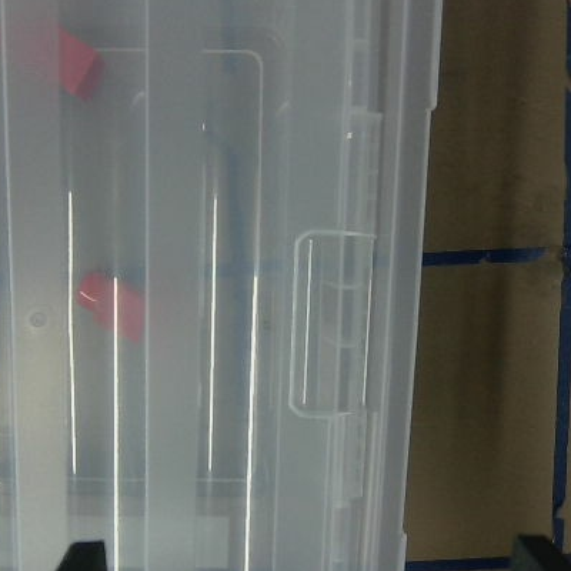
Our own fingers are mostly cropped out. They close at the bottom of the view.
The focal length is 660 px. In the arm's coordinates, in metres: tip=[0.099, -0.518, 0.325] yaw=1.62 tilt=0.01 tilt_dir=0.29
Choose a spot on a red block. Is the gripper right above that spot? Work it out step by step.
Red block: at (117, 291)
Spot straight below the gripper: (281, 403)
Error right in the image ≈ -0.075 m
Error up in the image ≈ 0.056 m
Image right, in the arm's axes = (cos(yaw), sin(yaw)) = (cos(1.62), sin(1.62)) = (-0.049, 0.999)
Image up, in the arm's axes = (-sin(yaw), cos(yaw)) = (-0.999, -0.049)
Move = error right × image right + error up × image up = -0.075 × (-0.049, 0.999) + 0.056 × (-0.999, -0.049) = (-0.052, -0.078) m
Goal = tip + move = (0.099, -0.518) + (-0.052, -0.078) = (0.047, -0.596) m
Length of the move = √((-0.052)² + (-0.078)²) = 0.094 m
Lined up (within 0.02 m)? 0.094 ≥ 0.02, so no
